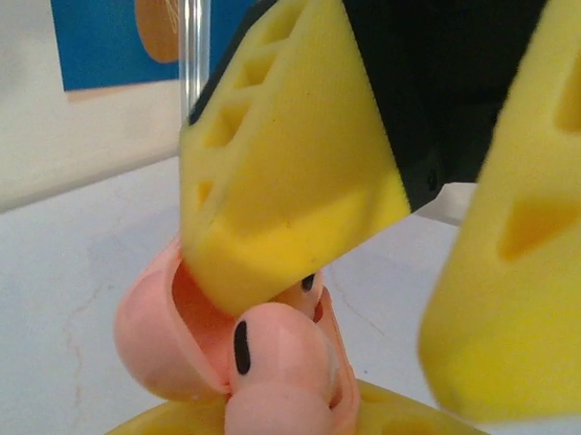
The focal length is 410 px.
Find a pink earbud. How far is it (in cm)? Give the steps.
Pixel: (282, 375)
Edges: (230, 387), (334, 395)
Size in pixels = √((334 − 230)² + (395 − 387)²) = 104 px
Actual size ≈ 1.4 cm
Distance = focal length × actual size ÷ size in pixels = 410 × 1.4 ÷ 104 = 5.5 cm
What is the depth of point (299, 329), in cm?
5.6
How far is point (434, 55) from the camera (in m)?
0.093
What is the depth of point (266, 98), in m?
0.068
